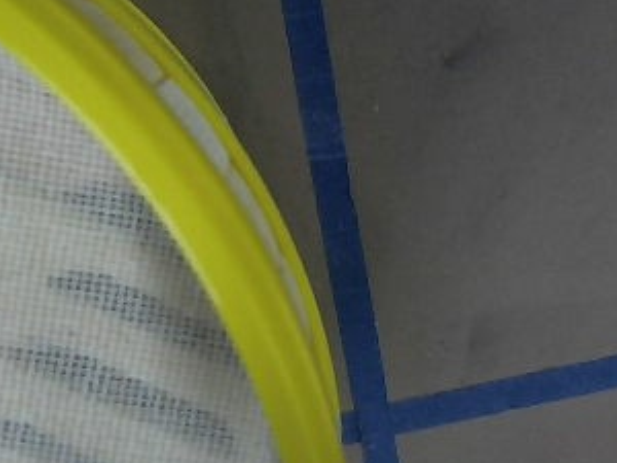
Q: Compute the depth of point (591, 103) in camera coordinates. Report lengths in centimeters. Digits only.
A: 25.4
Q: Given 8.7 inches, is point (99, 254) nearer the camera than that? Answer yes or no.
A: Yes.
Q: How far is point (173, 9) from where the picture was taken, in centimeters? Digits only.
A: 23.3
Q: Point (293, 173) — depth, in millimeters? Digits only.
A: 247
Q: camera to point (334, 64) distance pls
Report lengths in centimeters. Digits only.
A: 24.2
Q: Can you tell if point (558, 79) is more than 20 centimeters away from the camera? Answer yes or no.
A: Yes.
